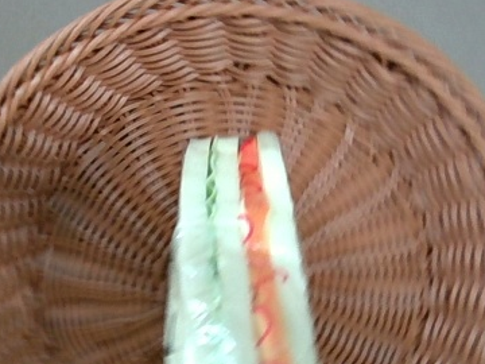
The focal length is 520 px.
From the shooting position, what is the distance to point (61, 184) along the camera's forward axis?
28.1cm

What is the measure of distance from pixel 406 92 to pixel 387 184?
0.177 feet

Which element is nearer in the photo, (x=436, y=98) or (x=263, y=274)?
(x=263, y=274)

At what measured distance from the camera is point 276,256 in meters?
0.212

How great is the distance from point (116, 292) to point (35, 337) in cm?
5.0

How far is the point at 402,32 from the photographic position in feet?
0.774

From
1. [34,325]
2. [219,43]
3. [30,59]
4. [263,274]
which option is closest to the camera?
[263,274]

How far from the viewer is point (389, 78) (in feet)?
0.815

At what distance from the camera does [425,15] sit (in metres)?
0.285

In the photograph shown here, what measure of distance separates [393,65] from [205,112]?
0.318ft

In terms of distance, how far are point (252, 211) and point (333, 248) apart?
0.248 feet

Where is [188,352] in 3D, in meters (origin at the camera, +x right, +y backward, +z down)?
(-0.020, -0.185, 0.062)

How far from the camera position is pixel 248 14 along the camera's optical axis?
0.237 meters

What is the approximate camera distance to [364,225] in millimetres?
282

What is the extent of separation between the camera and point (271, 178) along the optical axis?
24.2 cm

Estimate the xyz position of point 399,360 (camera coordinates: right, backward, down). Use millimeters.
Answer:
(87, -286, 99)

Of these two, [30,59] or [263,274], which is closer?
[263,274]
